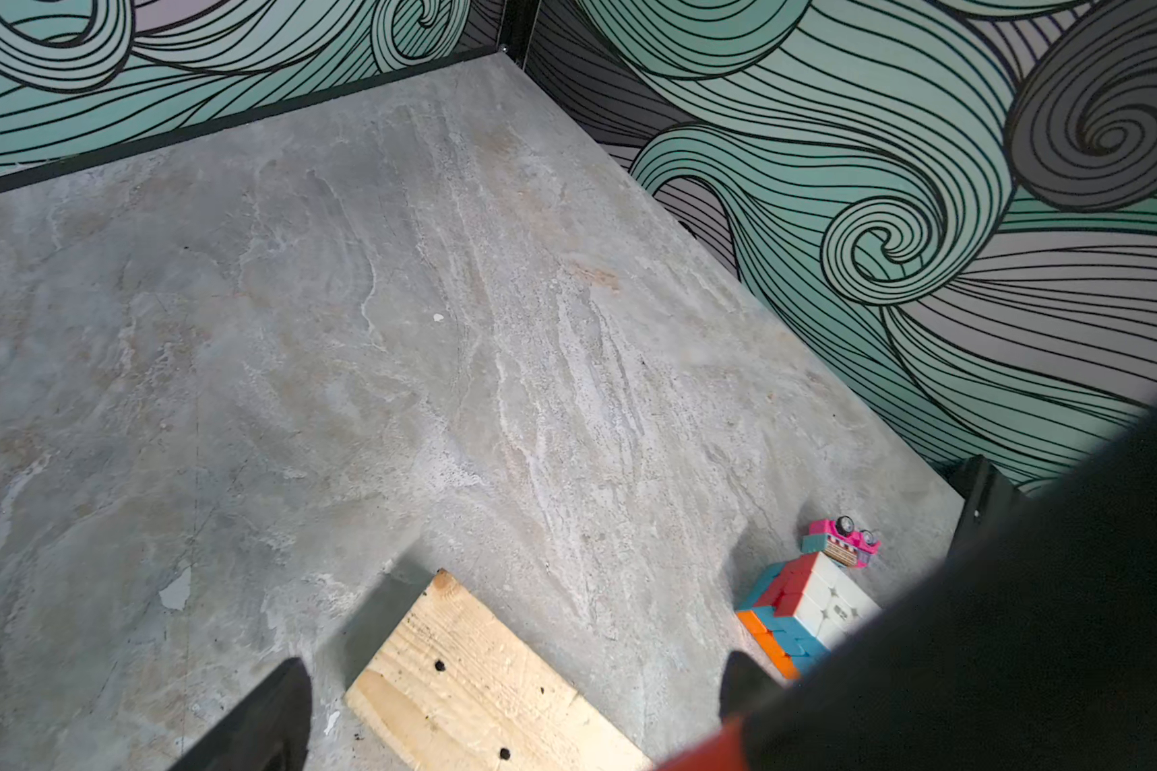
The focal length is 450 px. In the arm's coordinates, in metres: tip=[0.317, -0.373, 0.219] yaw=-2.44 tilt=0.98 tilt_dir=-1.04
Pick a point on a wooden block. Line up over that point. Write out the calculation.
Wooden block: at (463, 699)
Going straight down, the gripper lands at: (437, 670)
Offset right in the picture ≈ 0.015 m
Offset up in the picture ≈ -0.013 m
Picture right, in the arm's axes = (cos(yaw), sin(yaw)) = (cos(-2.44), sin(-2.44)) = (-0.764, -0.645)
Picture up, in the arm's axes = (-sin(yaw), cos(yaw)) = (0.645, -0.764)
Move = offset right × picture right + offset up × picture up = 0.015 × (-0.764, -0.645) + (-0.013) × (0.645, -0.764) = (-0.020, 0.000) m
New position = tip + move = (0.317, -0.373) + (-0.020, 0.000) = (0.297, -0.373) m
Length of the move = √((-0.020)² + 0.000²) = 0.02000 m
Lined up already (within 0.02 m)? 0.02000 ≥ 0.02, so no
